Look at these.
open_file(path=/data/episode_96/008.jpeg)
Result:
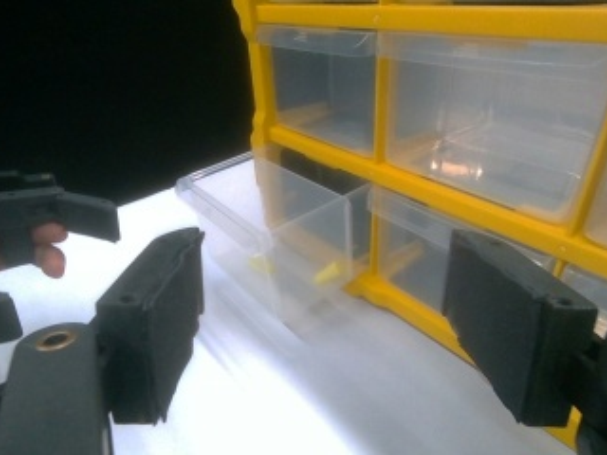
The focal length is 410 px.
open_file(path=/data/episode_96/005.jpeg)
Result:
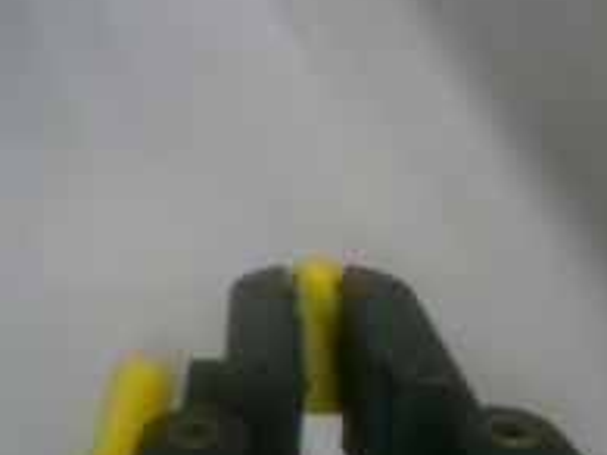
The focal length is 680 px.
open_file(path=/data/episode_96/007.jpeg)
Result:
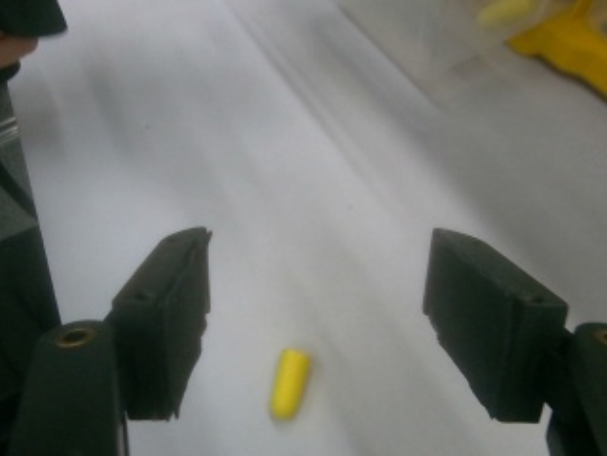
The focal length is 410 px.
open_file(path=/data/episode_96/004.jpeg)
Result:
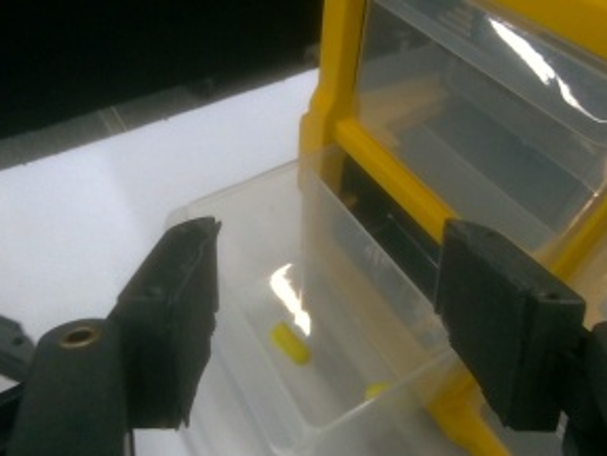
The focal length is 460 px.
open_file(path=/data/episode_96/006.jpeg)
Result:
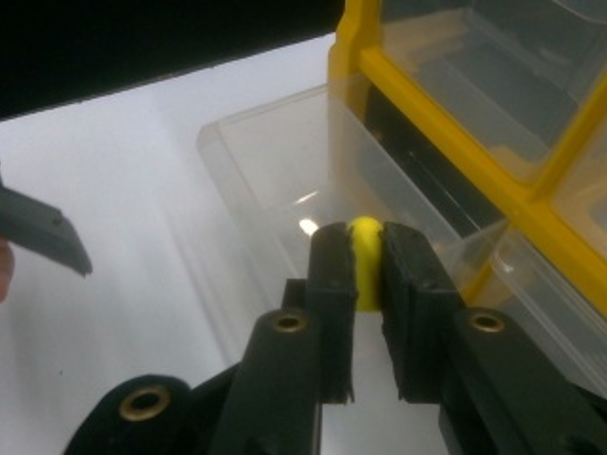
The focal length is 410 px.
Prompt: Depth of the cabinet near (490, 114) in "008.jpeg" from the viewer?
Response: Approximately 21.7 centimeters.

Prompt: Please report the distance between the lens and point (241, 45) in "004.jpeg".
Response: Approximately 103.3 centimeters.

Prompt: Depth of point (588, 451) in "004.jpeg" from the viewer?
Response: Approximately 6.6 centimeters.

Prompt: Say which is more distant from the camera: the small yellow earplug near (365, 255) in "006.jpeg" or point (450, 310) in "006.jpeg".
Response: The small yellow earplug near (365, 255) in "006.jpeg".

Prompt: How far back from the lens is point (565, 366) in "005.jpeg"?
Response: Approximately 14.9 centimeters.

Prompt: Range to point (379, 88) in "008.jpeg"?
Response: Approximately 25.6 centimeters.

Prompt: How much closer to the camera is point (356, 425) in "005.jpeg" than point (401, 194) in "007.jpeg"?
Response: 11.7 centimeters.

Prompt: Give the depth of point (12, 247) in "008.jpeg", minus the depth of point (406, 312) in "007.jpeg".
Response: 7.2 centimeters.

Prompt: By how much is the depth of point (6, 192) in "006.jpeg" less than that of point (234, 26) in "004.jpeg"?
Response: 84.0 centimeters.

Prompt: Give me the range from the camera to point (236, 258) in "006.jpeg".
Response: Approximately 28.4 centimeters.

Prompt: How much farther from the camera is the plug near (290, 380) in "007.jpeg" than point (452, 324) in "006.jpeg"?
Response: 8.4 centimeters.

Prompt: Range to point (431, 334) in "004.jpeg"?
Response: Approximately 20.2 centimeters.

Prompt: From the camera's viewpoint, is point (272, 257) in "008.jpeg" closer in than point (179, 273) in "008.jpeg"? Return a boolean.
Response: False

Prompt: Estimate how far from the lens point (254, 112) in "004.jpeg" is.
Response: Approximately 42.7 centimeters.

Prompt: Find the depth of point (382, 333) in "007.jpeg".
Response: Approximately 17.2 centimeters.

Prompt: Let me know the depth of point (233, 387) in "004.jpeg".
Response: Approximately 26.2 centimeters.

